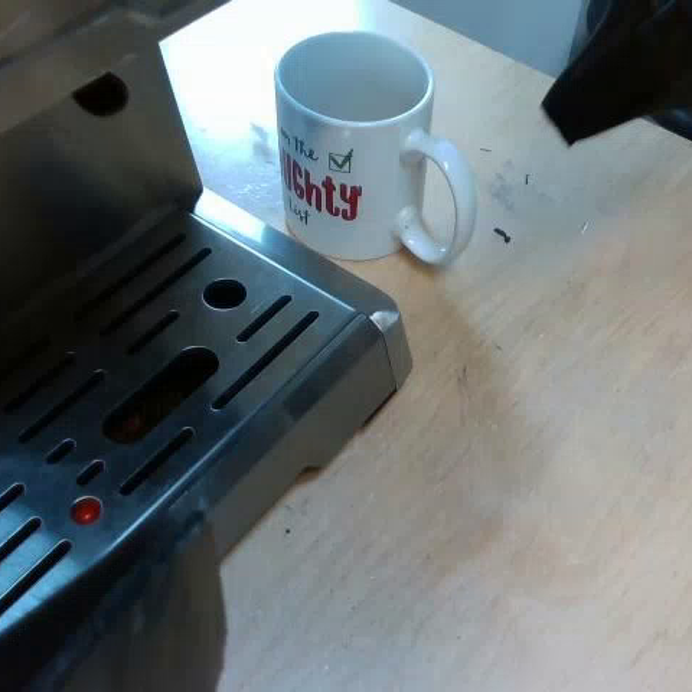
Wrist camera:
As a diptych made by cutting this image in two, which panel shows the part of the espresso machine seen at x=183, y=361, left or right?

Left.

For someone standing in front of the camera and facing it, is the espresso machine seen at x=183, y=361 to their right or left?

Right.

